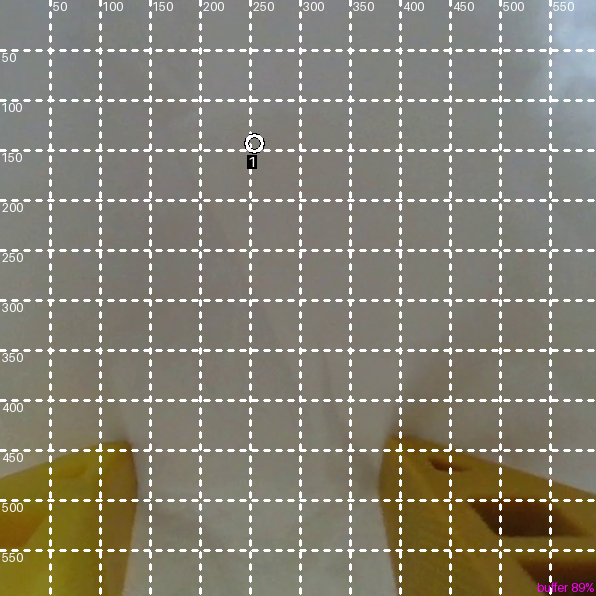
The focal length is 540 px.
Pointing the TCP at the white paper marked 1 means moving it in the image up.
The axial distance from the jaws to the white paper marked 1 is 0.7 cm.
